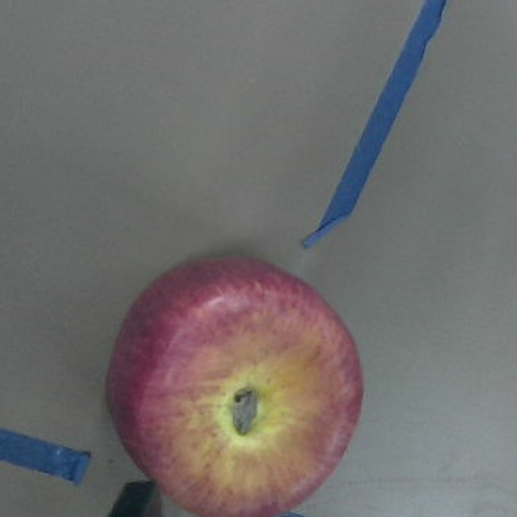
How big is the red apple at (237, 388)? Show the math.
Actual span ~ 8.8 cm
Edge pixels: (145, 291), (323, 480)
Apparent span = sqrt((323 - 145)**2 + (480 - 291)**2) = 260 px
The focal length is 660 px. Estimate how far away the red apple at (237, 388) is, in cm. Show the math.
Depth = focal length * actual span / apparent span = 660 * 8.8 / 260 = 22.3 cm
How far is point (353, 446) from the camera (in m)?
0.26
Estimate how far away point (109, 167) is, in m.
0.21
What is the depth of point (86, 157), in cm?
21.1
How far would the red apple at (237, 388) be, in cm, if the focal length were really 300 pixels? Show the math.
Depth = focal length * actual span / apparent span = 300 * 8.8 / 260 = 10.2 cm
